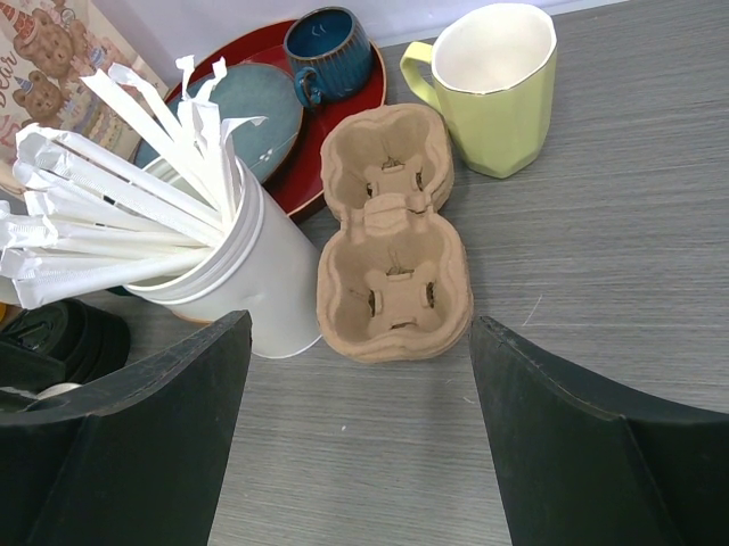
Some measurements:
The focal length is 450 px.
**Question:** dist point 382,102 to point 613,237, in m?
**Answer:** 0.238 meters

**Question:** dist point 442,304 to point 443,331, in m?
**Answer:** 0.034 meters

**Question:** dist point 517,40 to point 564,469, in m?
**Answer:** 0.328 meters

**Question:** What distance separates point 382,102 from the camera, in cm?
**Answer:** 42.7 centimeters

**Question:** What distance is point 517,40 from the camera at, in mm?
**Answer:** 324 millimeters

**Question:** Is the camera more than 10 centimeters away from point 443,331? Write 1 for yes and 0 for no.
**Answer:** 1

